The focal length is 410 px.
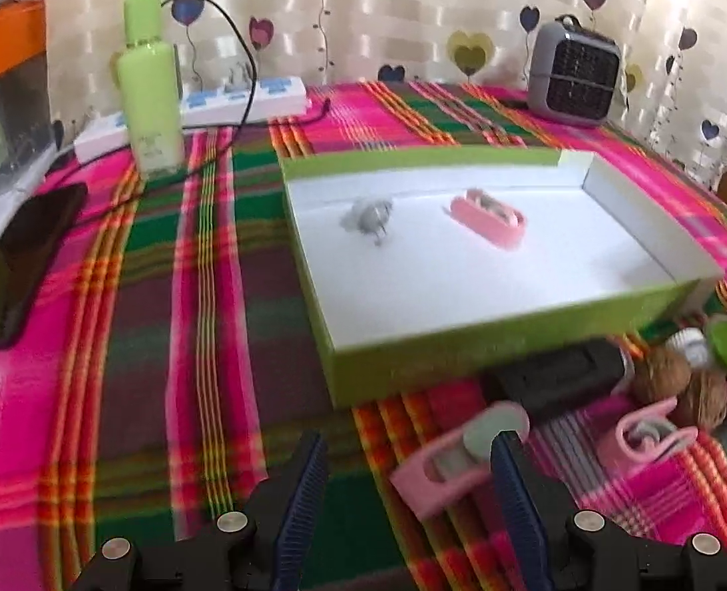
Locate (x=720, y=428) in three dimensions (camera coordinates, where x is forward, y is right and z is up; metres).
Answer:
(0.140, 0.179, -0.063)

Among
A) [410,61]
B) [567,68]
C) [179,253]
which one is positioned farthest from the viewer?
[410,61]

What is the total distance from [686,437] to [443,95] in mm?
472

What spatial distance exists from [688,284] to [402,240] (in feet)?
0.537

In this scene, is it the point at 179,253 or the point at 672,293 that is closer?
the point at 672,293

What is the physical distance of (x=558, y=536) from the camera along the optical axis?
0.202 feet

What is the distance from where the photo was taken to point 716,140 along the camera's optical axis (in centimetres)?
63.9

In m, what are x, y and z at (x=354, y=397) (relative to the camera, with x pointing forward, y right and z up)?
(0.150, -0.004, -0.038)

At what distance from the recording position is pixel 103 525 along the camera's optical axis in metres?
0.113

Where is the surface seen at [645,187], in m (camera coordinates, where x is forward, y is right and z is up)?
(0.331, 0.276, 0.117)

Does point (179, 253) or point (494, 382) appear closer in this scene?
point (494, 382)

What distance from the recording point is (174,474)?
0.432ft

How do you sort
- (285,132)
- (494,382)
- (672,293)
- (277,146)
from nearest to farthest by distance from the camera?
1. (494,382)
2. (672,293)
3. (277,146)
4. (285,132)

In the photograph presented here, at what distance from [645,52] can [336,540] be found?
2.818 ft

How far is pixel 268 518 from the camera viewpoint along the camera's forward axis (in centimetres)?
7.4

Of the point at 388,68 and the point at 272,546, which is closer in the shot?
the point at 272,546

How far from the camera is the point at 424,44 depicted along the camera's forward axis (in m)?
0.515

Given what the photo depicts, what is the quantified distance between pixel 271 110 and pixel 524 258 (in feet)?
0.963

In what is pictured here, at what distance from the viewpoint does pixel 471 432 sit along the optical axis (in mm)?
124

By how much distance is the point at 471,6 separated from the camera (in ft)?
1.583

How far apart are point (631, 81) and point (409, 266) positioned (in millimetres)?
725

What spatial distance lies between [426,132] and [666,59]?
608 mm

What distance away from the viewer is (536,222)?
0.835 feet
